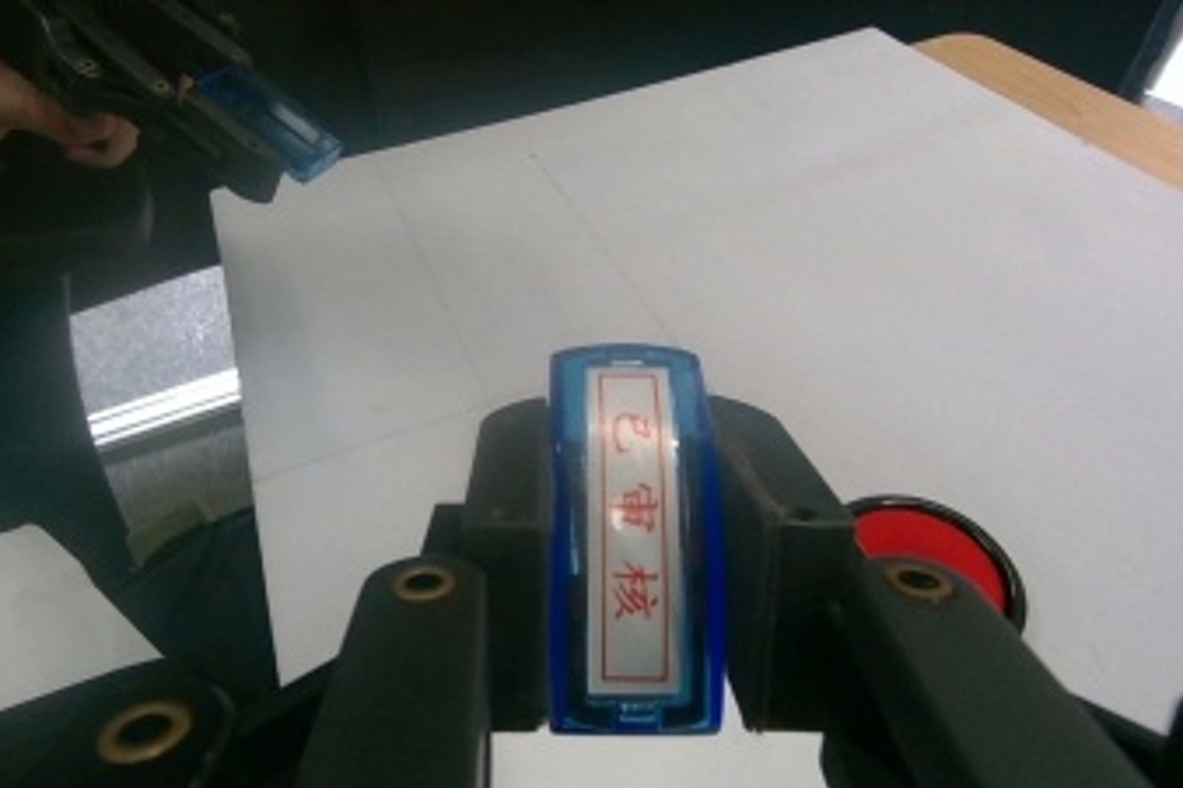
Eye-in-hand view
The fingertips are 159 mm off the work surface.
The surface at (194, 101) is 132 mm above the work surface.
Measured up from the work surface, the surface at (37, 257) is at 68 mm.
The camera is 247 mm above the work surface.
